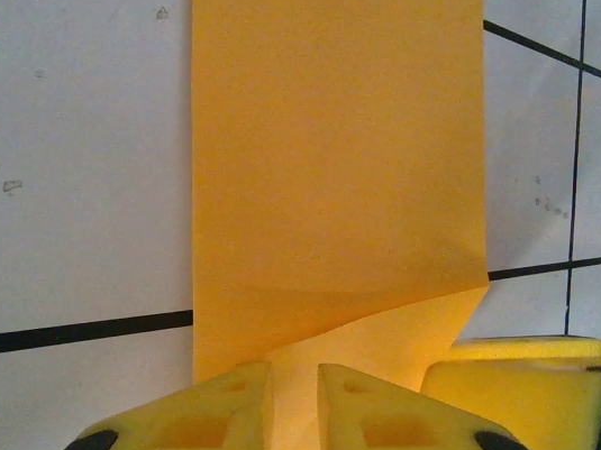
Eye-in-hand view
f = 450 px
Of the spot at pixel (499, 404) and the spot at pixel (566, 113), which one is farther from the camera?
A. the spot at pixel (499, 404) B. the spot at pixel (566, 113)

B

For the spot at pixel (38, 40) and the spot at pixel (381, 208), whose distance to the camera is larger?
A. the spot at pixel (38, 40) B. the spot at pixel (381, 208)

B

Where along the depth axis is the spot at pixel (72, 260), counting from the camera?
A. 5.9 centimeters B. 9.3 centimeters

B

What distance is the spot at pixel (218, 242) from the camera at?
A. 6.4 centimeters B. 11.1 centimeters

B

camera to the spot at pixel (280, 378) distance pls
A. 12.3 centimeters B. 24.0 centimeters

A

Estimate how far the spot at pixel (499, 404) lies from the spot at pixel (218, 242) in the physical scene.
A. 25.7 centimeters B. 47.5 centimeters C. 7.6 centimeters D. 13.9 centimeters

C

